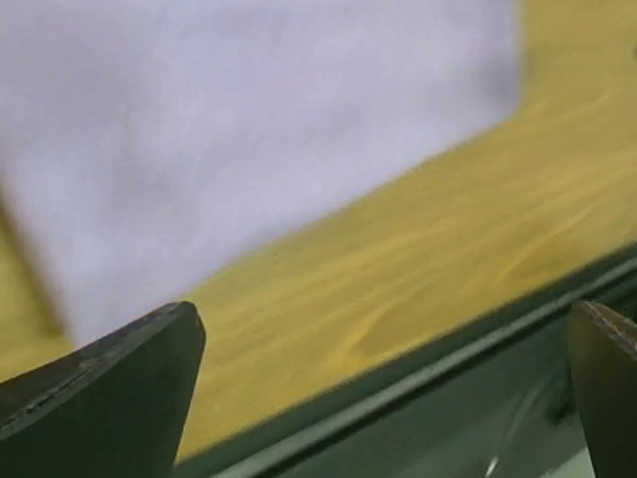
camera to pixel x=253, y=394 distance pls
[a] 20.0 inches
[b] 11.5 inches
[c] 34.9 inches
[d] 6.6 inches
[b]
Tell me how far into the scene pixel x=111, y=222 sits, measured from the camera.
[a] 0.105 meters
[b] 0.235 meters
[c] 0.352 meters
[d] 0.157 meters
[b]
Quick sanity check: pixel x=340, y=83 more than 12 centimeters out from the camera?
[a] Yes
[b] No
[a]
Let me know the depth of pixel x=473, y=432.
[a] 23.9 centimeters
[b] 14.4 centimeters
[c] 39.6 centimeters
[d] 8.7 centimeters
[c]
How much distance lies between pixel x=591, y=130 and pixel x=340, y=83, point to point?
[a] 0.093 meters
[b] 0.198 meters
[b]
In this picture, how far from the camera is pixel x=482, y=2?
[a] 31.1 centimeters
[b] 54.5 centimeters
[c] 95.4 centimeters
[a]
